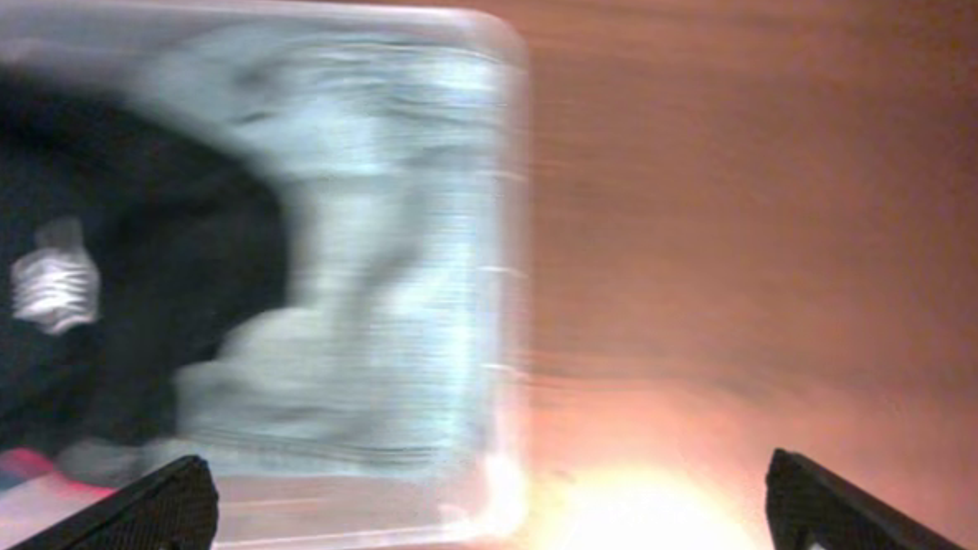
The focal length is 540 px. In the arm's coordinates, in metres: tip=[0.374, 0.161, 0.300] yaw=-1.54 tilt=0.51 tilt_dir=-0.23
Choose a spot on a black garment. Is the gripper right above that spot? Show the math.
Black garment: pixel (55, 157)
Going straight down, the gripper lands at: (422, 378)
Error right in the image ≈ -0.179 m
Error up in the image ≈ 0.109 m
Image right, in the arm's axes = (cos(yaw), sin(yaw)) = (cos(-1.54), sin(-1.54)) = (0.031, -1.000)
Image up, in the arm's axes = (-sin(yaw), cos(yaw)) = (1.000, 0.031)
Move = error right × image right + error up × image up = -0.179 × (0.031, -1.000) + 0.109 × (1.000, 0.031) = (0.103, 0.182) m
New position = tip + move = (0.374, 0.161) + (0.103, 0.182) = (0.477, 0.343) m
Distance to move = √(0.103² + 0.182²) = 0.209 m
Lined up (within 0.02 m)? 0.209 ≥ 0.02, so no
